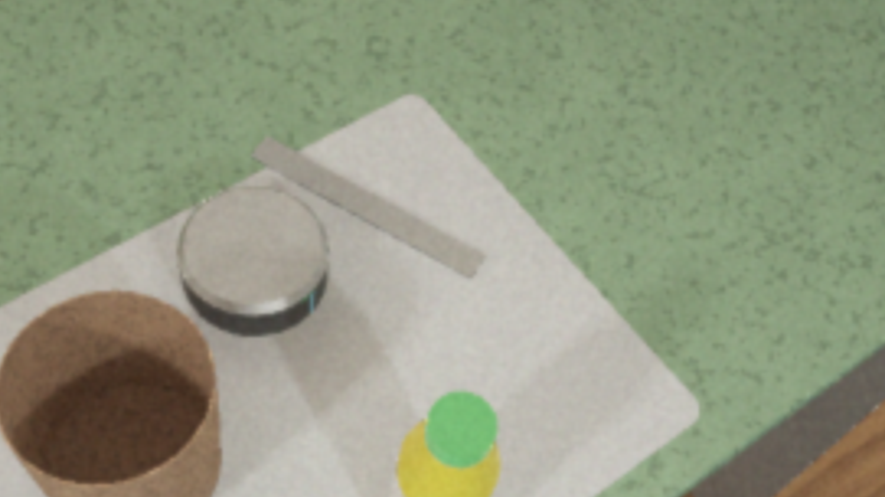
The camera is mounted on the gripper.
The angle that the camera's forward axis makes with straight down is 33 deg.
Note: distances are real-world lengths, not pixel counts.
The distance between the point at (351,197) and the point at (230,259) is 10 cm.
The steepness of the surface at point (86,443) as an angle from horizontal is 0 deg.
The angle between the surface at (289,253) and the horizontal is 0 deg.
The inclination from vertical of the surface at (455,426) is 90 deg.
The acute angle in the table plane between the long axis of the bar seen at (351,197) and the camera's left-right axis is 30 deg.
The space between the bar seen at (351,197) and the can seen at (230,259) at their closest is 3 cm.
